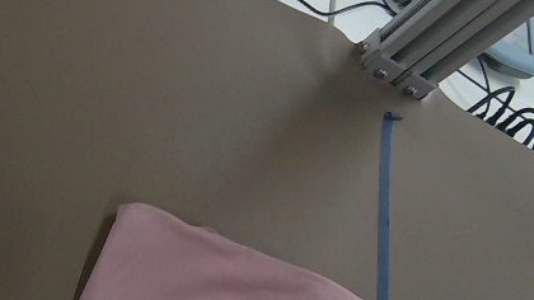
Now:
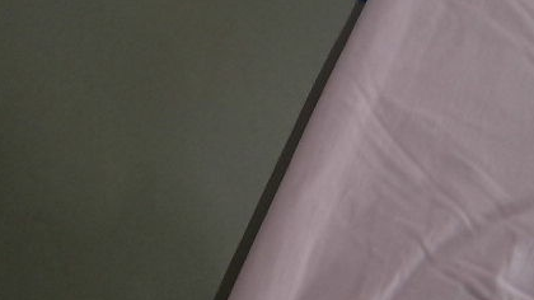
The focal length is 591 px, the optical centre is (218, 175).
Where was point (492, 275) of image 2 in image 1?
out of view
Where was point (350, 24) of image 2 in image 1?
out of view
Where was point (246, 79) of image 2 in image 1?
out of view
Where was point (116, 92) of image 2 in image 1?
out of view
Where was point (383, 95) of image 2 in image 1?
out of view
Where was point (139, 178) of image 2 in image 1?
out of view
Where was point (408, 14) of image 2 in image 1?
out of view
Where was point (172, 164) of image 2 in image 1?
out of view
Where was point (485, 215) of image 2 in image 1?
out of view
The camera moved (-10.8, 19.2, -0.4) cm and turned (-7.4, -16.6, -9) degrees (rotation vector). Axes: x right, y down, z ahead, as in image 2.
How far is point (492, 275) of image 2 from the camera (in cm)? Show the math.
Match in image 1: out of view, so can't triangulate
Estimated depth: about 25.9 cm
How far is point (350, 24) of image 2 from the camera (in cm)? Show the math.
Match in image 1: out of view, so can't triangulate
Estimated depth: about 27.2 cm
